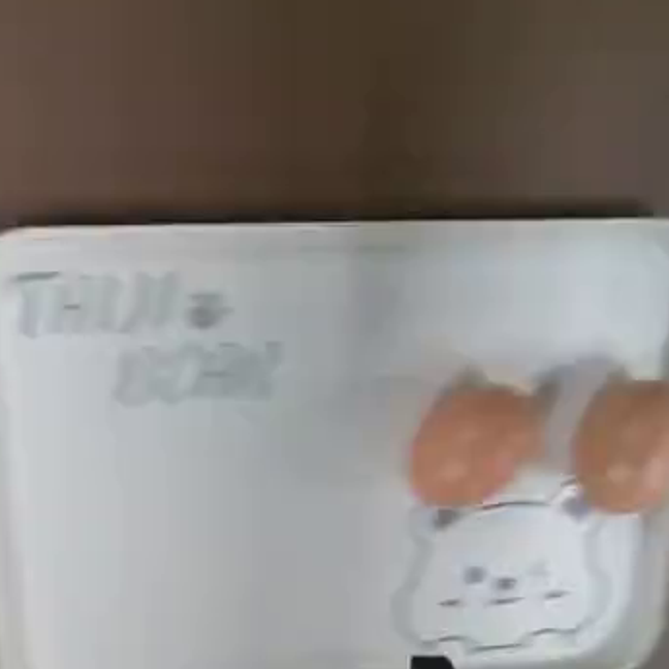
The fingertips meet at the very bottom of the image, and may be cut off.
From the fingertips, how far forward (along the gripper axis) is the brown egg at 633,439, in cm? -> 15.7 cm
Which side of the fingers is the brown egg at 633,439 on, and how far over, in cm? -> 17.2 cm to the right
